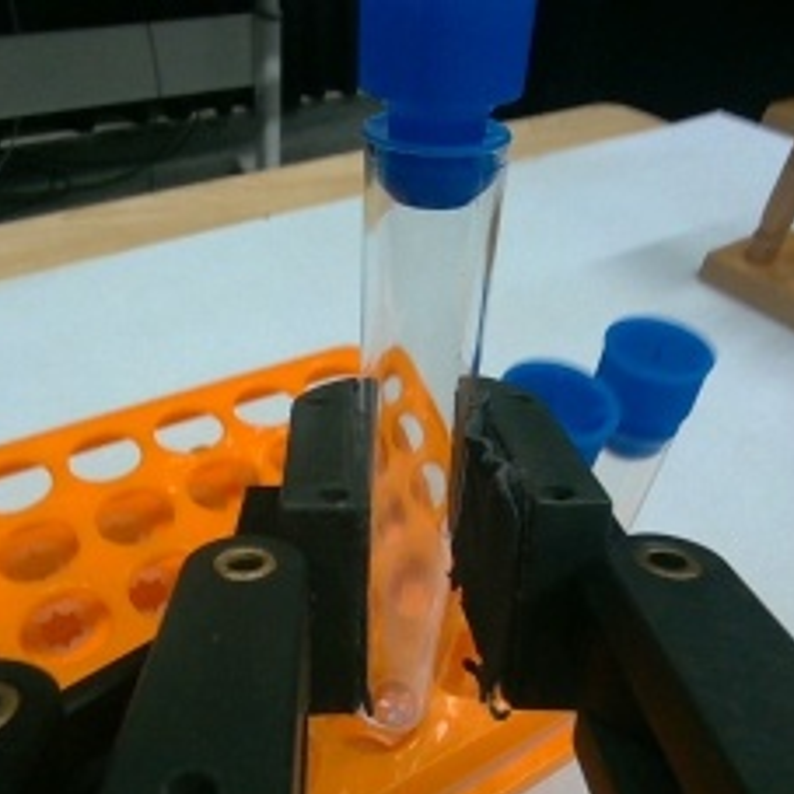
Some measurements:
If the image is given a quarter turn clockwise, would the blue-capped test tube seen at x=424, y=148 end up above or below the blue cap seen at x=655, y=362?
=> Above.
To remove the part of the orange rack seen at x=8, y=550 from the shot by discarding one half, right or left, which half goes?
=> Left.
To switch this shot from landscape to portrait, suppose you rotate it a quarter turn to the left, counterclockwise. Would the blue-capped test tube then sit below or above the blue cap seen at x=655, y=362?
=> Below.
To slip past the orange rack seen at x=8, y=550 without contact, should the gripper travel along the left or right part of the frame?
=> Right.
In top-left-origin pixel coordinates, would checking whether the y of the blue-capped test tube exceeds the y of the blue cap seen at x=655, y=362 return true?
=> No.
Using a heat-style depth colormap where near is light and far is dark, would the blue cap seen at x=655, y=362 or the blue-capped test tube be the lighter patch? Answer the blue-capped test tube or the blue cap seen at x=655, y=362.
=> The blue-capped test tube.
